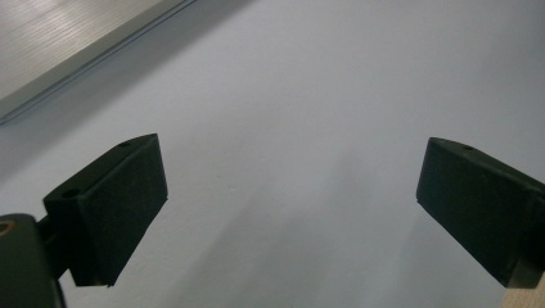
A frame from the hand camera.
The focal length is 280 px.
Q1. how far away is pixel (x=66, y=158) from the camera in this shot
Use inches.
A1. 6.3in

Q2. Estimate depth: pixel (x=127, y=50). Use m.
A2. 0.207m

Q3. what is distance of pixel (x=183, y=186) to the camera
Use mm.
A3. 148mm

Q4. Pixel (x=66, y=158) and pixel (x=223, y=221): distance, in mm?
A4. 103mm

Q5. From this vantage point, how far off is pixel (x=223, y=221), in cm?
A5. 13.7cm

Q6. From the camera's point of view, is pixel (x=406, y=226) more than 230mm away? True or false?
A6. false

